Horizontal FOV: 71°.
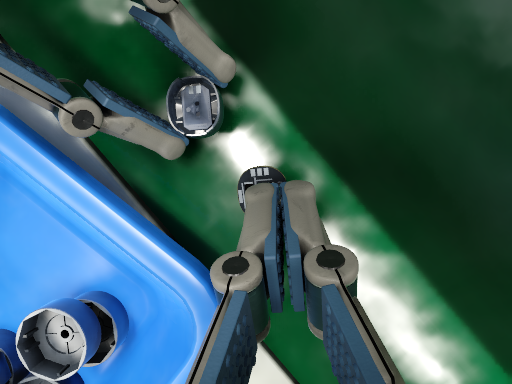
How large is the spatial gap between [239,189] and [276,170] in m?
0.02

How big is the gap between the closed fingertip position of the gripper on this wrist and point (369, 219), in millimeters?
65

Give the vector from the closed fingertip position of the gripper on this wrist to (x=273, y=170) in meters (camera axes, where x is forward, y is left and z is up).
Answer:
(0.015, 0.003, 0.022)

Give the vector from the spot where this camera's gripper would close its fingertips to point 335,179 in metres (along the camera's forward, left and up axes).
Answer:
(0.046, -0.030, 0.020)

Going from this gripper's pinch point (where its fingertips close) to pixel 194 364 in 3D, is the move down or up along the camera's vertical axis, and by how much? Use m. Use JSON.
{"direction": "down", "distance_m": 0.028}

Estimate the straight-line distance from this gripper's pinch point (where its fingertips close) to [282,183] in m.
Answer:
0.02

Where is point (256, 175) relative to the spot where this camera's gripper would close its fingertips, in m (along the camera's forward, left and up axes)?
(0.017, 0.010, 0.020)

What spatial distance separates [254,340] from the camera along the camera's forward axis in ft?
0.34

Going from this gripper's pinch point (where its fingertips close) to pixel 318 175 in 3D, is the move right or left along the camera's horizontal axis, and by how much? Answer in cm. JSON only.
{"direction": "right", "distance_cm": 2.2}

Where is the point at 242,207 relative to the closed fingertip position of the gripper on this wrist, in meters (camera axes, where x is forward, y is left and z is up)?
(0.022, 0.016, 0.007)

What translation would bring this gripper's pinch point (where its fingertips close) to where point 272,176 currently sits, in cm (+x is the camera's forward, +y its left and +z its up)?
(1.6, 0.3, 2.0)

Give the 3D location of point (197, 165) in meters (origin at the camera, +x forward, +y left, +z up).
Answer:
(0.186, 0.030, 0.014)

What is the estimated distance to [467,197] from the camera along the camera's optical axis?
0.578 feet

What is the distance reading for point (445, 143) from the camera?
0.576 feet

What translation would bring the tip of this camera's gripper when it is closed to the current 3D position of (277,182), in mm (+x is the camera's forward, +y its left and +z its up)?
(17, 1, 17)

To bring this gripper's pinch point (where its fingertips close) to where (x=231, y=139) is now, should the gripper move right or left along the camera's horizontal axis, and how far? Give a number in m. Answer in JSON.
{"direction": "left", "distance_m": 0.022}

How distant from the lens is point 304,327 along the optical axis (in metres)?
0.19

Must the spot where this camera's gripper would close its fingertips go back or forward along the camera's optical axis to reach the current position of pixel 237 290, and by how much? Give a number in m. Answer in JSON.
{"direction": "back", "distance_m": 0.041}
